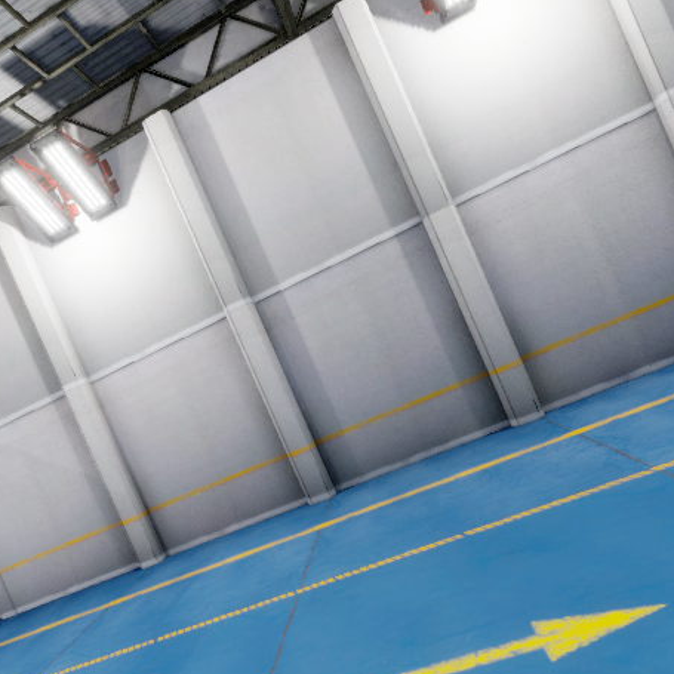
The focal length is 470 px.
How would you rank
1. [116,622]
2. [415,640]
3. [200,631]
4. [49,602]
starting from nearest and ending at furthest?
[415,640], [200,631], [116,622], [49,602]

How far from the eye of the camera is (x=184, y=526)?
9235 mm

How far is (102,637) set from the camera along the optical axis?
615 centimetres

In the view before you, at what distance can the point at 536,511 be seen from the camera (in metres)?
4.99

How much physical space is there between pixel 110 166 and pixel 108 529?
750cm

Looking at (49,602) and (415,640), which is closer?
(415,640)

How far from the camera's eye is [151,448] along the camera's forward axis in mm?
9338

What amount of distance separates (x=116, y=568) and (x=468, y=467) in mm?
7652

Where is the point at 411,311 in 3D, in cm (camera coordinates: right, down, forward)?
(132, -40, 894)

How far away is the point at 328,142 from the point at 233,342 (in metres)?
4.09

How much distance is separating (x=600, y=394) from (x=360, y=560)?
536 centimetres

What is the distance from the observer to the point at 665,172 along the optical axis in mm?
8622

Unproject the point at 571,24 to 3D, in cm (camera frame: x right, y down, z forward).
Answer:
(380, -507, 882)

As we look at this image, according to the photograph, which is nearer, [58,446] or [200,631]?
[200,631]

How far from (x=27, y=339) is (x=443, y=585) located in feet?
31.5

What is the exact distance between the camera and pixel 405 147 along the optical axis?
28.8 feet

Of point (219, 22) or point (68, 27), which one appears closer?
point (68, 27)

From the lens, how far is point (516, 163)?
348 inches

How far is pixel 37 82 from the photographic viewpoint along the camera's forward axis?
870 cm

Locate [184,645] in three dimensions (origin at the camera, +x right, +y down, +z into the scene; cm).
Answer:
(-176, 355, 497)

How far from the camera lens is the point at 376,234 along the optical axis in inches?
355

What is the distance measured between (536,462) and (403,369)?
309 centimetres

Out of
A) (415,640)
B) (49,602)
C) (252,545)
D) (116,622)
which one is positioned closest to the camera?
(415,640)
